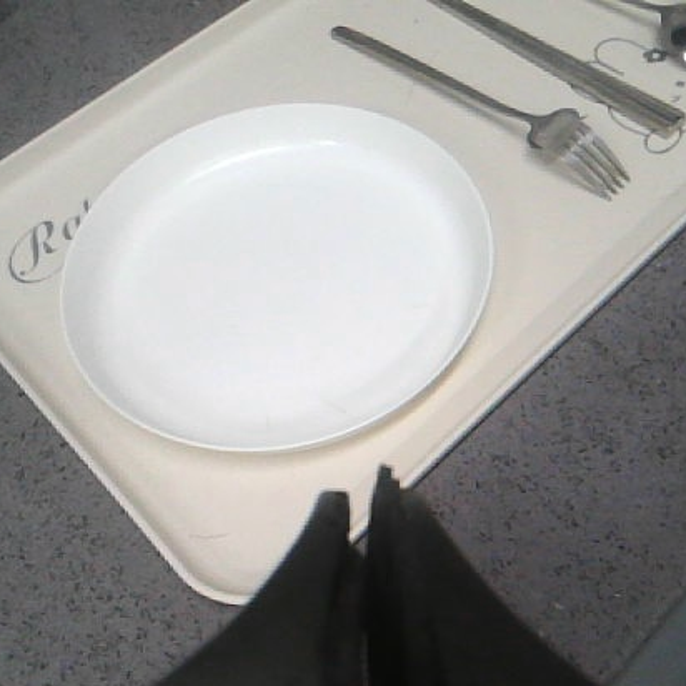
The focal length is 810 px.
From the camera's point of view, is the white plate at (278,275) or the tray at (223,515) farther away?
The white plate.
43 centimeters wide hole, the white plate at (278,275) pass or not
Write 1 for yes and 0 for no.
1
